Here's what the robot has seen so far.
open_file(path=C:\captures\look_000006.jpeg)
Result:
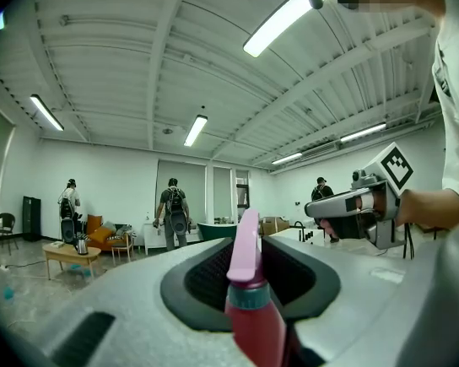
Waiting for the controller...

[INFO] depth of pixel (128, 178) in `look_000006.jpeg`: 316 centimetres.
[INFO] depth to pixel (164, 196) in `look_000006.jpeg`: 253 centimetres.
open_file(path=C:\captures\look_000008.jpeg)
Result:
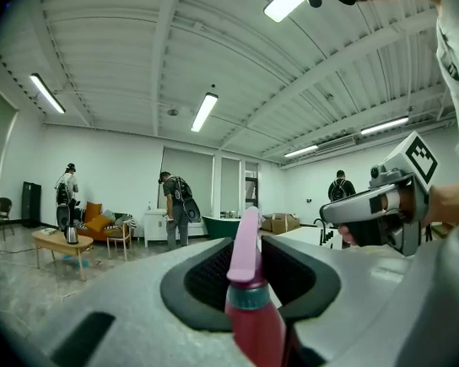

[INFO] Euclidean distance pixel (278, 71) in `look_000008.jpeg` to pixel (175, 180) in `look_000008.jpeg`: 256 centimetres.
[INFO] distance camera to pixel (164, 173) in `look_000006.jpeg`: 386 centimetres.
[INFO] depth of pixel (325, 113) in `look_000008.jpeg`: 213 centimetres.
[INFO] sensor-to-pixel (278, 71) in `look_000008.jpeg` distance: 141 centimetres.
